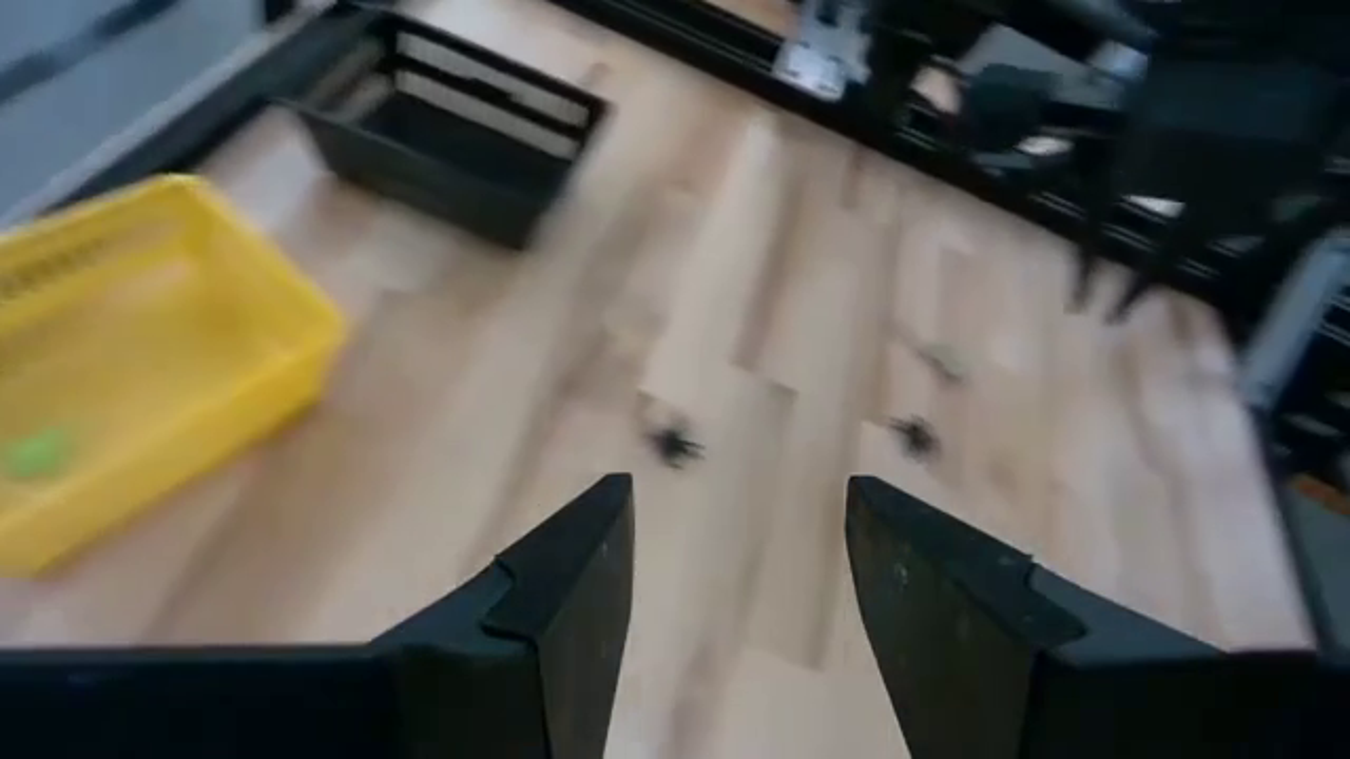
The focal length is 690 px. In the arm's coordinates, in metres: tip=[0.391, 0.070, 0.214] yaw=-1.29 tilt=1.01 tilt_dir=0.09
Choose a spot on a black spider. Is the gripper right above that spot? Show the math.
Black spider: at (916, 433)
Where the gripper would land: (556, 734)
Error right in the image: about 0.202 m
Error up in the image: about 0.177 m
Image right, in the arm's axes = (cos(yaw), sin(yaw)) = (cos(-1.29), sin(-1.29)) = (0.277, -0.961)
Image up, in the arm's axes = (-sin(yaw), cos(yaw)) = (0.961, 0.277)
Move = error right * image right + error up * image up = 0.202 * (0.277, -0.961) + 0.177 * (0.961, 0.277) = (0.226, -0.145) m
New position = tip + move = (0.391, 0.070) + (0.226, -0.145) = (0.617, -0.075) m
Length of the move = sqrt(0.226^2 + (-0.145)^2) = 0.269 m
Lined up (within 0.02 m)? 0.269 >= 0.02, so no
